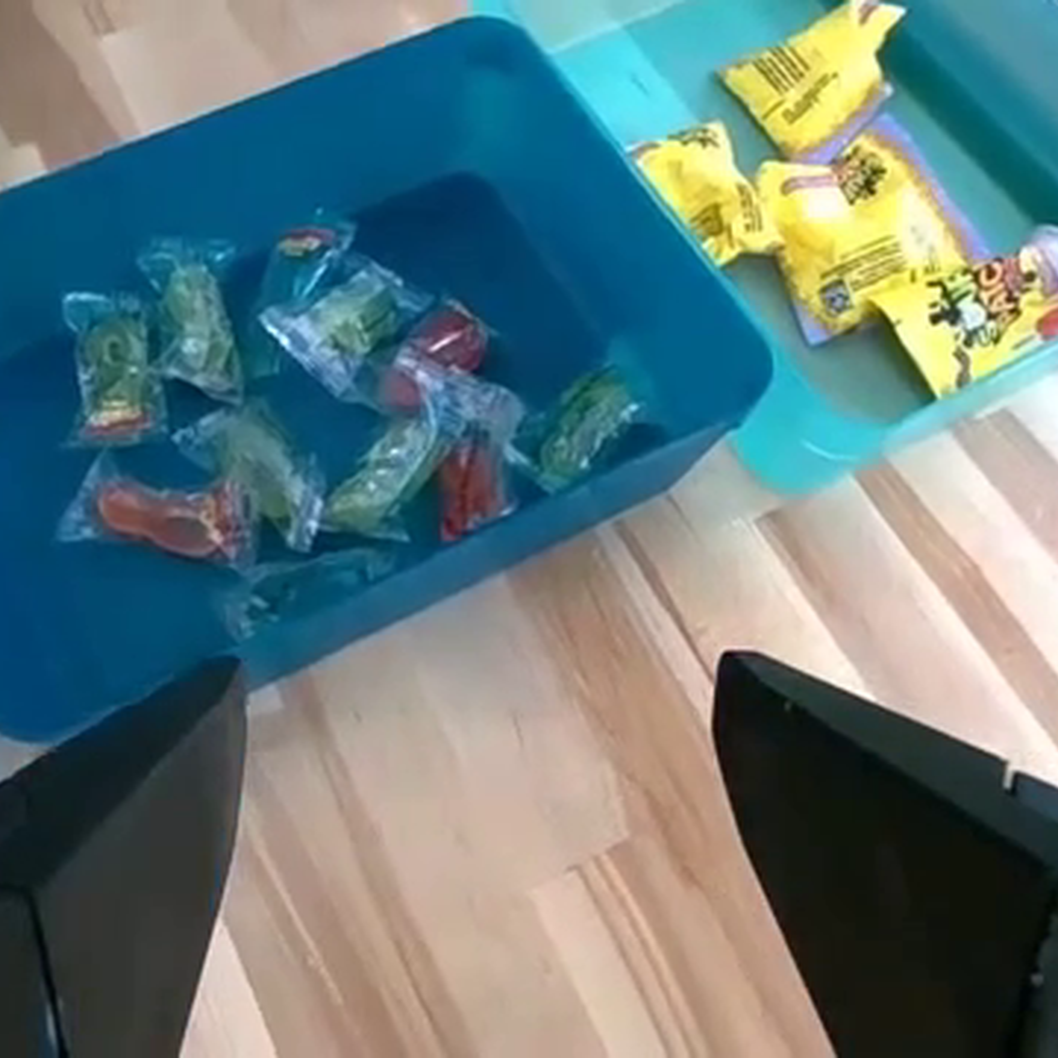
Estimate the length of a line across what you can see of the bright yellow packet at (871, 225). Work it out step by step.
Real size ~ 6.3 cm
Opposite edges: (780, 257), (935, 203)
Size in the image = sqrt((935 - 780)**2 + (257 - 203)**2) = 164 px
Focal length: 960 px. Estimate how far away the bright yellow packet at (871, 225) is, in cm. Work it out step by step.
Distance from the camera = focal length * real size / size in the image = 960 * 6.3 / 164 = 36.9 cm
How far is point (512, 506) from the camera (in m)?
0.333
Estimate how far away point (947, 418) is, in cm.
33.8
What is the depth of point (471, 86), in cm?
37.3
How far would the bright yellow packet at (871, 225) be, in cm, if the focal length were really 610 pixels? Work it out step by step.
Distance from the camera = focal length * real size / size in the image = 610 * 6.3 / 164 = 23.4 cm
